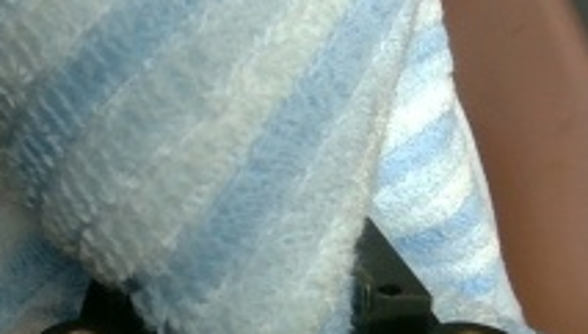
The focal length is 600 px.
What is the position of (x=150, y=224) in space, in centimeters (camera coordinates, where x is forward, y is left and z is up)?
(7.3, 1.8, -0.7)

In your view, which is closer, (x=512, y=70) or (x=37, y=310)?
(x=37, y=310)

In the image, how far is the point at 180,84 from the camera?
7.6 centimetres

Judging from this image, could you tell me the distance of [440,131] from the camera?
0.395 feet

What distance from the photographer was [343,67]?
0.289 feet

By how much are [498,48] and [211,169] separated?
12.6 cm

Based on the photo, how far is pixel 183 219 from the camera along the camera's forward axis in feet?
0.242

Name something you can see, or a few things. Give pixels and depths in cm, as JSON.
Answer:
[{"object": "blue-striped towel", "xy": [186, 139], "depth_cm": 7.5}]

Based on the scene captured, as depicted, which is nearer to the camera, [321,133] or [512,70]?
[321,133]

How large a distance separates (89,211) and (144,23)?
0.081ft

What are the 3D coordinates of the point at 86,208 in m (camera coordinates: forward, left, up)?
(0.073, 0.026, -0.005)

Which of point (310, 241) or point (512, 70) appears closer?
point (310, 241)

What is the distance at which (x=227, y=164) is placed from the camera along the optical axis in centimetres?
7.6

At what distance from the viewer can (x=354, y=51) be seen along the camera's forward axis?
9.0 cm

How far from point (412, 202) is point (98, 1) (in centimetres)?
6.9

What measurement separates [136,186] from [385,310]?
3.5 cm

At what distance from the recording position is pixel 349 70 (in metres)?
0.089

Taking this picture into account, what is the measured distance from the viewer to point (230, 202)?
0.076m
